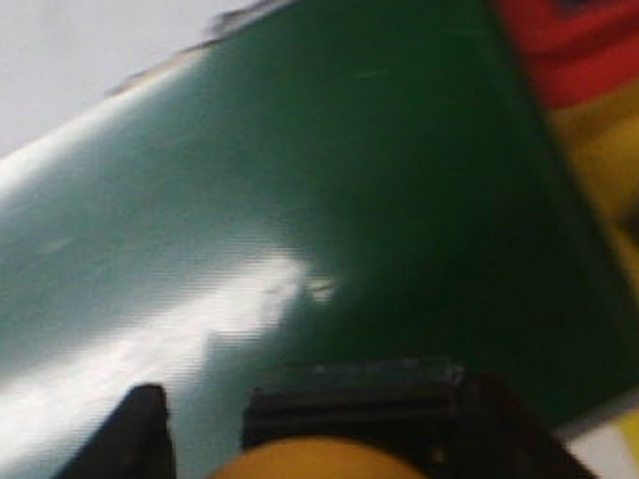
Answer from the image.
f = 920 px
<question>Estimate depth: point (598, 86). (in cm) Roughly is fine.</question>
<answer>About 30 centimeters from the camera.</answer>
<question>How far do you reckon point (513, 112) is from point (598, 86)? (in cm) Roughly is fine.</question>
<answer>roughly 5 centimeters</answer>
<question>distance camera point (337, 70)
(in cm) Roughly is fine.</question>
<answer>Depth: 27 centimeters.</answer>
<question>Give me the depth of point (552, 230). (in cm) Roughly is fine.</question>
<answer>It's about 27 centimeters away.</answer>
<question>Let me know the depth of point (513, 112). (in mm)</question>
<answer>Looks like 268 millimeters.</answer>
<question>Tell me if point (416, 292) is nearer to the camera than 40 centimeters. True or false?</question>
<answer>True</answer>
